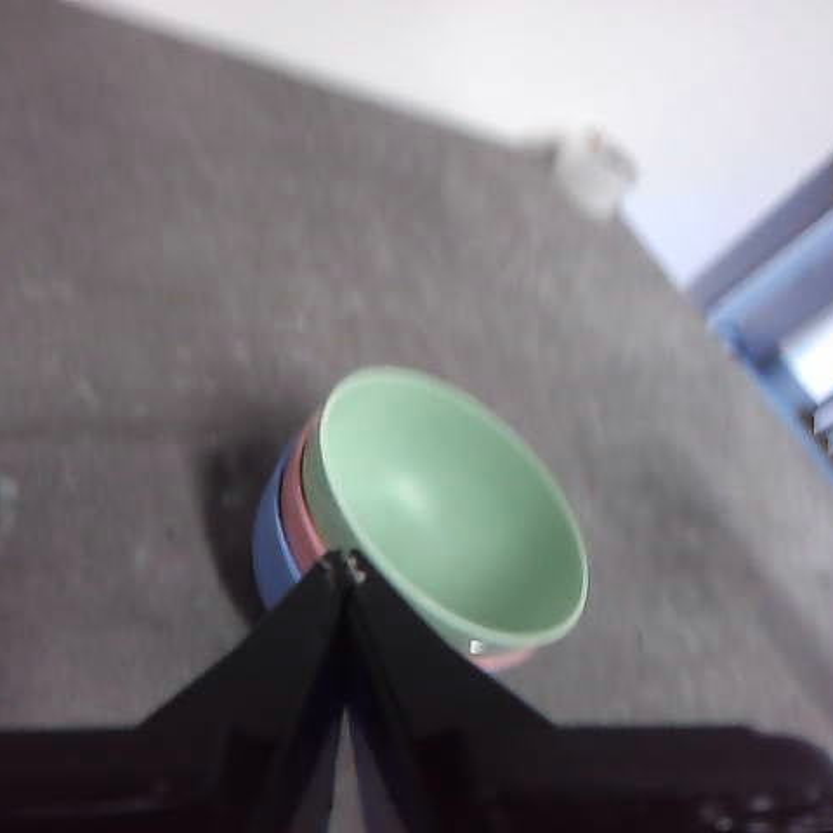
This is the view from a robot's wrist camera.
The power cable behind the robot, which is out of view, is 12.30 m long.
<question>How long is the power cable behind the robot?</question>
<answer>The power cable is 12.30 m long.</answer>
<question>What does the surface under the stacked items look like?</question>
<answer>It is a mottled grey-brown surface.</answer>
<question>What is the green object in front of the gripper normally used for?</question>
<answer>Holding food</answer>
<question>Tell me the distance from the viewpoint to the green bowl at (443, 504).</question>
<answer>In this image, the depth of the green bowl at (443, 504) is roughly 17.3 inches.</answer>
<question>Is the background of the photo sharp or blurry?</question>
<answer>The background is blurry.</answer>
